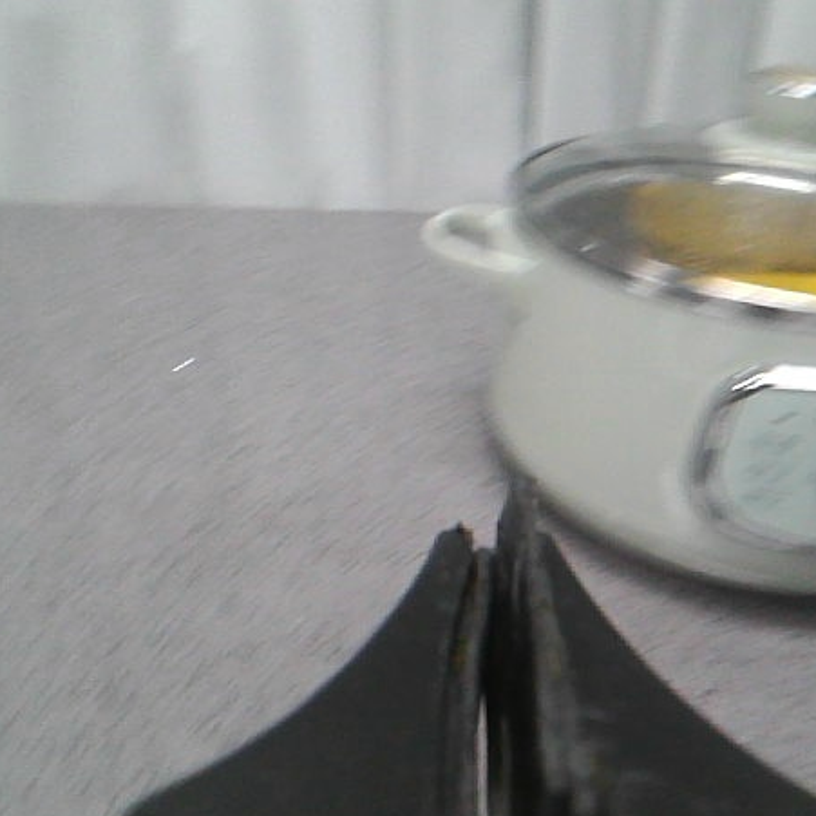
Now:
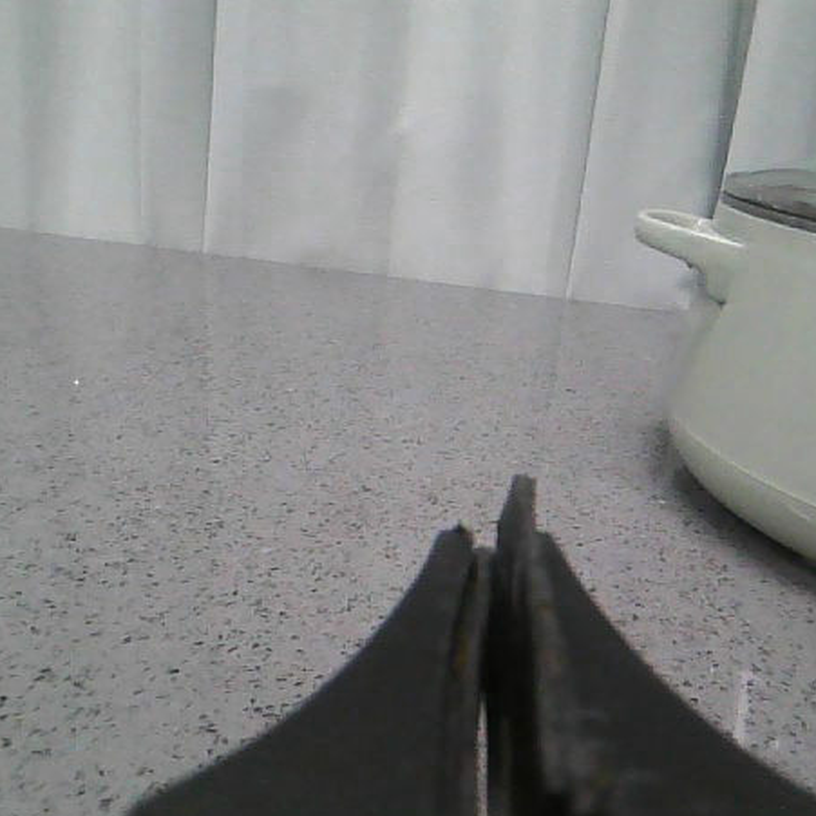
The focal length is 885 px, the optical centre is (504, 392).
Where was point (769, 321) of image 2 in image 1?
[564, 351]
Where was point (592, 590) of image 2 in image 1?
hidden
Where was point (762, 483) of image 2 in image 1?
[572, 494]
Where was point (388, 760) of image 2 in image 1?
on the gripper
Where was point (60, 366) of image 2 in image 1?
out of view
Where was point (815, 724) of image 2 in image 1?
hidden
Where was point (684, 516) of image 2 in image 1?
hidden
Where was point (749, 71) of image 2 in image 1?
out of view
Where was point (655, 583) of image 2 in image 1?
hidden
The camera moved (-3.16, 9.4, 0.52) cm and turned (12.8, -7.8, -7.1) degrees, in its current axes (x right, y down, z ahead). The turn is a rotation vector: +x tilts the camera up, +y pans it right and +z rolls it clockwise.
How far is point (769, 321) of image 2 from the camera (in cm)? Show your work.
Match in image 1: (564, 351)
Lens distortion: small
Corrected for the turn = (564, 351) rotated by (-12.8, 7.8, 7.1) degrees = (681, 567)
Parallax in y = 567 − 321 = 246 px
Pixels from centre = 567 − 392 = 175 px
Depth = (focal length × move down − pixels from centre × move ahead) / parallax = (885 × 9.4 − 175 × 0.52) / 246 = (8319 − 91) / 246 = 8228 / 246 = 33.4 cm
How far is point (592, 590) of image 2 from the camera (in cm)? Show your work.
Match in image 1: hidden, so can't triangulate
Depth ≈ 32.0 cm
